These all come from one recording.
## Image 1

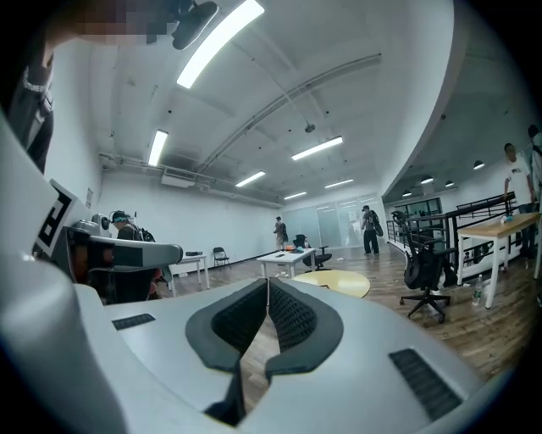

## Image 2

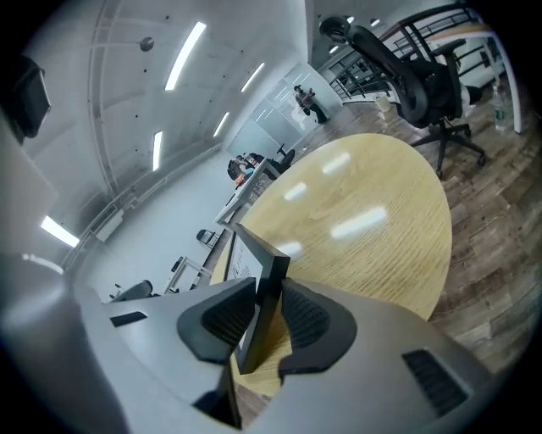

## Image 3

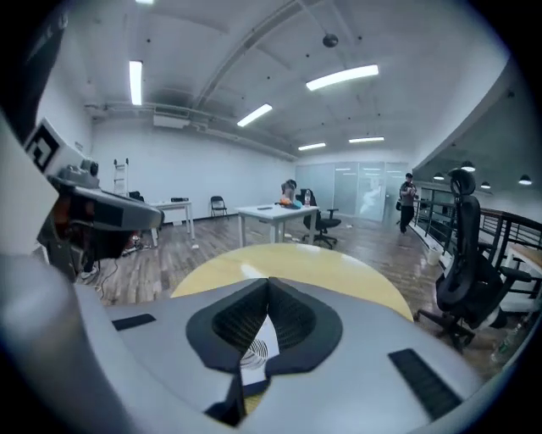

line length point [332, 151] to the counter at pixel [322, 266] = 20.6 feet.
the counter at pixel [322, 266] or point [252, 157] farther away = Point [252, 157].
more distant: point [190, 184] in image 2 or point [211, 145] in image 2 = Point [211, 145] in image 2.
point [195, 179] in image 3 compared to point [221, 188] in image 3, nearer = Point [195, 179] in image 3.
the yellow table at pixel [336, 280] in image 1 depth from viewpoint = 2.7 feet.
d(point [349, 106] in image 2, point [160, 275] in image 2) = 25.0 feet.
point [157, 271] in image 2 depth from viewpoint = 9.1 feet.
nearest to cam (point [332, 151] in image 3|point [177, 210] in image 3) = Point [177, 210] in image 3.
